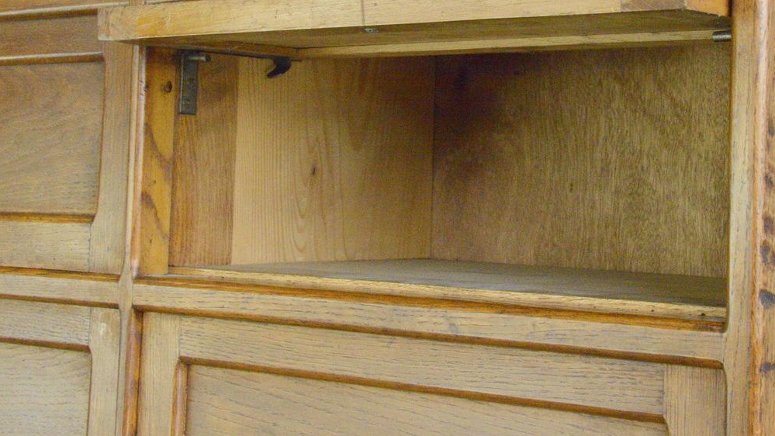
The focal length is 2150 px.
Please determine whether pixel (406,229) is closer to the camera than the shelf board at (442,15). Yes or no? No
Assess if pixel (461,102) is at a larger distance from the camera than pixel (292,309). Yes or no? Yes
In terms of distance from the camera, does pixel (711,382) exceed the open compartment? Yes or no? No
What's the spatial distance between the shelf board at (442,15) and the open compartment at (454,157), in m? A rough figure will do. About 0.4m
